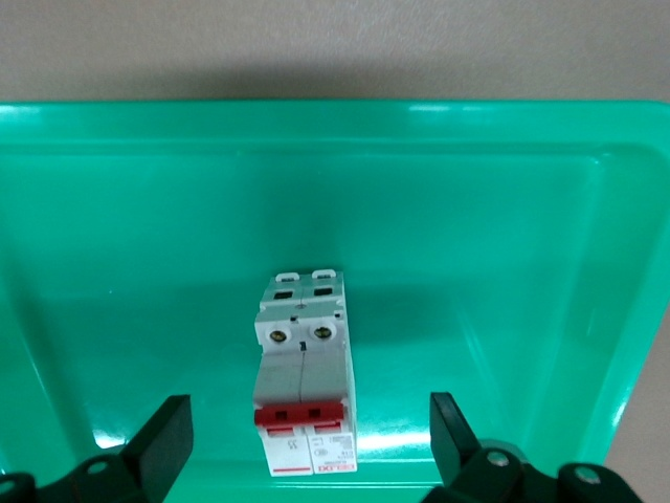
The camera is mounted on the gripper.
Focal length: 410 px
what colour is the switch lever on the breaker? Red
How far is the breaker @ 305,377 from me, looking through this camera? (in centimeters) 15.4 cm
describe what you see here A white two-pole circuit breaker with a red lever lies in a green tray, with two black gripper fingers reaching in from the bottom corners.
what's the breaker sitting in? It's in a shiny green plastic tray on a plain greyish-beige surface.
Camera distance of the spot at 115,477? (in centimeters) 9.9 cm
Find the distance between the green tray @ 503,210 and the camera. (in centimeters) 18.4 cm
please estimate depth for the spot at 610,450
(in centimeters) 25.2 cm
